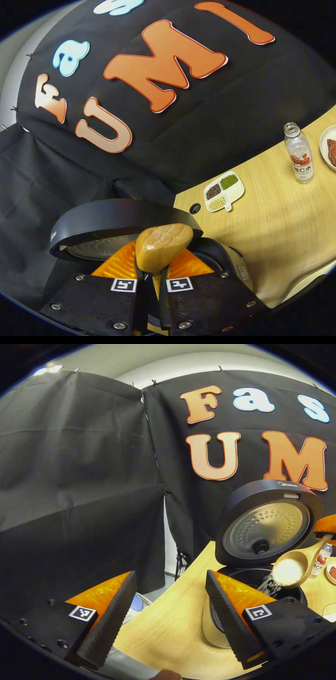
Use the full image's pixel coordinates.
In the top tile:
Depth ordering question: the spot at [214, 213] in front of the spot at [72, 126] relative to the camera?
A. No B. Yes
B

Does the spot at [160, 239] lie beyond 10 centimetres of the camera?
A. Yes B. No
B

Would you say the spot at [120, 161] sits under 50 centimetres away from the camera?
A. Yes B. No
B

